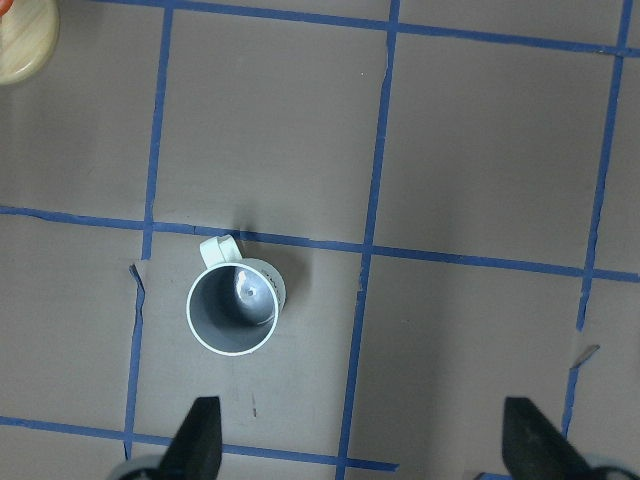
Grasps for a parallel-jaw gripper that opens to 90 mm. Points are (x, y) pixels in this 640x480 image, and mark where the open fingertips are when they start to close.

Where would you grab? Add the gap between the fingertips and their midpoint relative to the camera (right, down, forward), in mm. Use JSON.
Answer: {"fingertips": [[186, 283], [244, 359]], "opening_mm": 89, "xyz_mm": [-102, 78, 434]}

